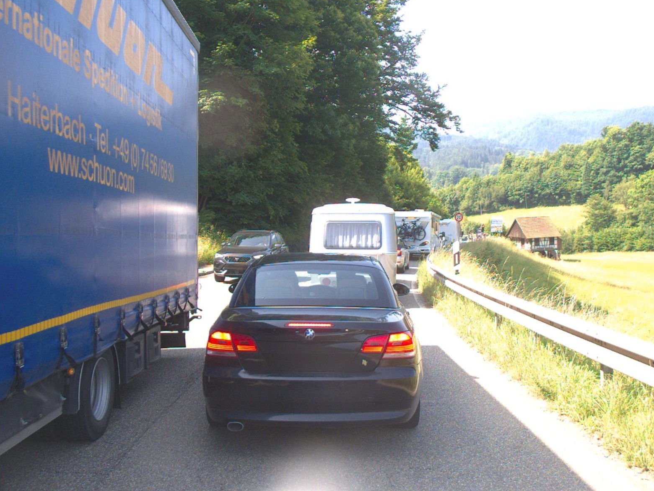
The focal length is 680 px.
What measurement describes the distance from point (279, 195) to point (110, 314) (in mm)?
32559

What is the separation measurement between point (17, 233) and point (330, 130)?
37.8 metres

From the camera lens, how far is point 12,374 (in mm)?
3555

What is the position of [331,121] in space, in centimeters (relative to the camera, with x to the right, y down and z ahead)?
(27, -730, 4179)

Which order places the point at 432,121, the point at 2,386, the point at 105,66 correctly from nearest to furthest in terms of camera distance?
the point at 2,386 < the point at 105,66 < the point at 432,121

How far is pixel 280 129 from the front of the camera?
37.0 metres

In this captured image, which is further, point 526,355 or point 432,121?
point 432,121

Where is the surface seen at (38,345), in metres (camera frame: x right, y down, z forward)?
(-1.65, 0.54, 3.89)

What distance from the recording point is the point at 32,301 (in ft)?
12.5

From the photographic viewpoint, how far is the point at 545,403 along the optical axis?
6.38 meters

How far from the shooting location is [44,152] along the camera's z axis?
3984 millimetres

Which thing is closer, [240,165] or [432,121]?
[240,165]

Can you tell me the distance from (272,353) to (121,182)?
6.32ft

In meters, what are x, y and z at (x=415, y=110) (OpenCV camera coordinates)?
(8.94, -13.00, 68.20)

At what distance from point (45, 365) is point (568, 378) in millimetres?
4501

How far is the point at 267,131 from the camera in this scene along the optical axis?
1455 inches

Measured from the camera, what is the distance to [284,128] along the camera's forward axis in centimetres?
3866

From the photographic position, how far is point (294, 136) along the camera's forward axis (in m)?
44.3

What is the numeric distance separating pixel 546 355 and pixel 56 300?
16.4 ft

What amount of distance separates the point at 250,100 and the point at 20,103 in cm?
3305

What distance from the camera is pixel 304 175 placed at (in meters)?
42.7

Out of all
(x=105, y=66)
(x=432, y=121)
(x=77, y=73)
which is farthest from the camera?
(x=432, y=121)

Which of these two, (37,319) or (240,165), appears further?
(240,165)
